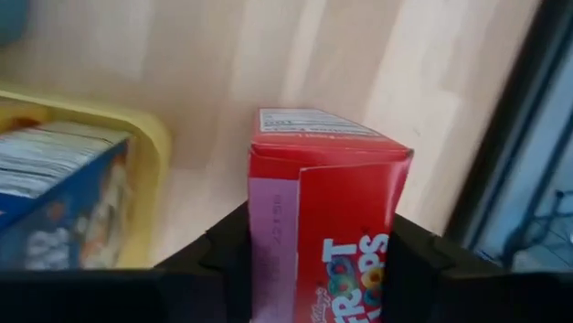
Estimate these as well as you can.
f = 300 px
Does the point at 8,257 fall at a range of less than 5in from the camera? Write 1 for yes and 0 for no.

1

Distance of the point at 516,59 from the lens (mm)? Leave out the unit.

212

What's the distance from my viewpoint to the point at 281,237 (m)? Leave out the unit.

0.075

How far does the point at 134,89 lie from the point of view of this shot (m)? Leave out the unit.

0.170

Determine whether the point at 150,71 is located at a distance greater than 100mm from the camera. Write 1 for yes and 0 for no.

1

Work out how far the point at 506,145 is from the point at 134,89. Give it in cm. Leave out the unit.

25.2

